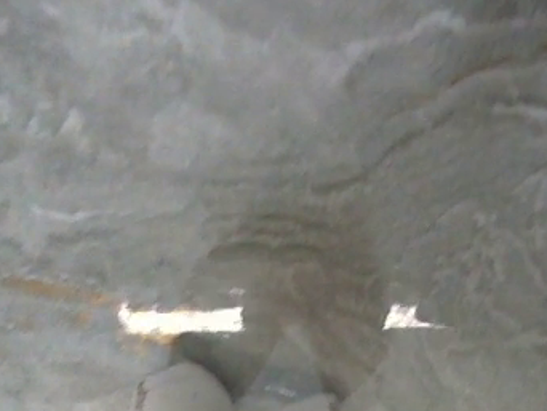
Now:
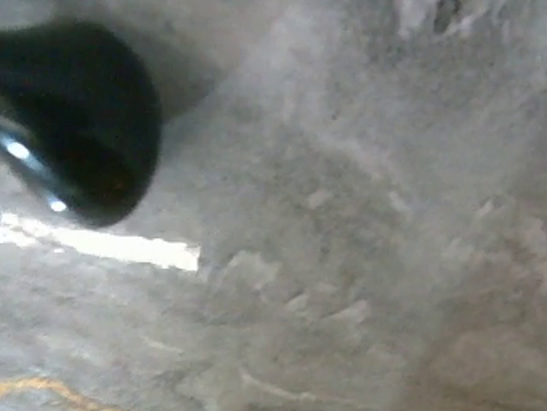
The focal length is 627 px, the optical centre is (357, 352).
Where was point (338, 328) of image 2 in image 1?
[69, 141]
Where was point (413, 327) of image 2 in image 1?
[117, 121]
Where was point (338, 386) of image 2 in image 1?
[97, 198]
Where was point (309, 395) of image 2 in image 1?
[83, 214]
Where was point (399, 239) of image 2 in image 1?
[67, 42]
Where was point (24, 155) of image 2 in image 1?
out of view
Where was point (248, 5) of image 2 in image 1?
out of view
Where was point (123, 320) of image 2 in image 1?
out of view
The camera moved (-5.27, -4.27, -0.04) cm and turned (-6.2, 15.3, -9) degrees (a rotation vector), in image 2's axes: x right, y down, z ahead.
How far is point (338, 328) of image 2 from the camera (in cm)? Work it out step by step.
Match in image 1: (69, 141)
Lens distortion: small
With the camera's turn undone = (69, 141) rotated by (6.2, -15.3, 9) degrees = (-137, -54)
Disparity in x = -137 - 338 = -475 px
Pixels from centre = -137 - 357 = -494 px
Depth = (focal length × move right - pixels from centre × move ahead) / disparity = (627 × (-5.27) - (-494) × (-0.04)) / (-475) = (-3304.29 - 19.76) / (-475) = -3324.05 / (-475) = 7.0 cm
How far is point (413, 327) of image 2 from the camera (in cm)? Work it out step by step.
Match in image 1: (117, 121)
Lens distortion: small
With the camera's turn undone = (117, 121) rotated by (6.2, -15.3, 9) degrees = (-66, -61)
Disparity in x = -66 - 413 = -479 px
Pixels from centre = -66 - 357 = -423 px
Depth = (focal length × move right - pixels from centre × move ahead) / disparity = (627 × (-5.27) - (-423) × (-0.04)) / (-479) = (-3304.29 - 16.92) / (-479) = -3321.21 / (-479) = 6.9 cm
